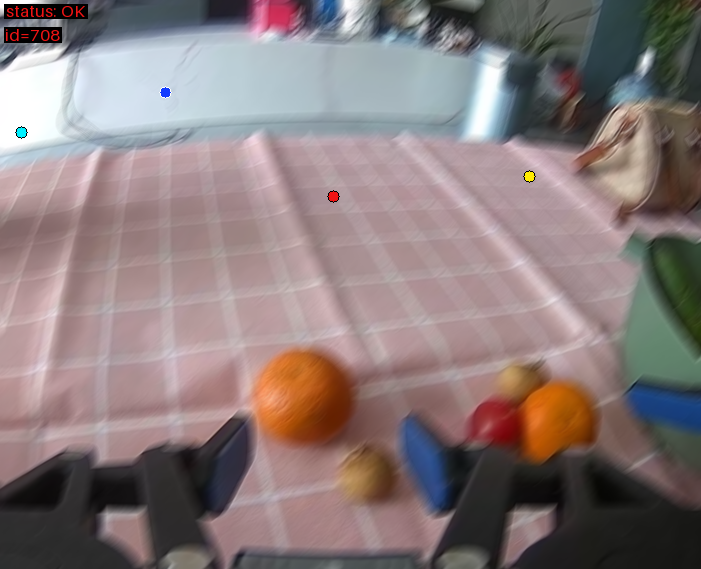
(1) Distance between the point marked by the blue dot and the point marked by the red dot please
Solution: ~1282 mm.
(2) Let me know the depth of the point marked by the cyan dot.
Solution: ~1235 mm.
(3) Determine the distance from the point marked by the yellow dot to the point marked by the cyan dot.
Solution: ~1549 mm.
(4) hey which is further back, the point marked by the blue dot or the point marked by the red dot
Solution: The point marked by the blue dot.
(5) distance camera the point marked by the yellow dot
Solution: ~509 mm.
